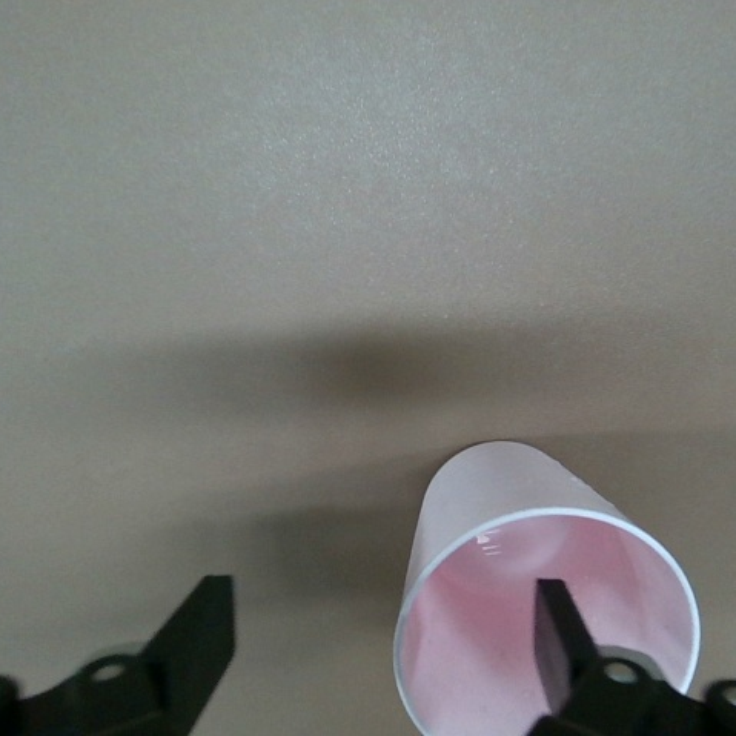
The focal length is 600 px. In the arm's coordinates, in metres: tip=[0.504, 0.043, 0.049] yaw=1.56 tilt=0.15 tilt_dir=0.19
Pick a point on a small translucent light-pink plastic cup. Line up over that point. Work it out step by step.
Small translucent light-pink plastic cup: pixel (507, 520)
Spot straight below the gripper: (390, 503)
Offset right in the image ≈ 0.031 m
Offset up in the image ≈ 0.031 m, ignoring height (the point only appears below the landing spot because of the viewpoint)
Image right, in the arm's axes = (cos(yaw), sin(yaw)) = (cos(1.56), sin(1.56)) = (0.011, 1.000)
Image up, in the arm's axes = (-sin(yaw), cos(yaw)) = (-1.000, 0.011)
Move = offset right · image right + offset up · image up = 0.031 · (0.011, 1.000) + 0.031 · (-1.000, 0.011) = (-0.031, 0.031) m
New position = tip + move = (0.504, 0.043) + (-0.031, 0.031) = (0.473, 0.074) m
Distance to move = √((-0.031)² + 0.031²) = 0.044 m
Lined up to begin with (within 0.02 m)? 0.044 ≥ 0.02, so no
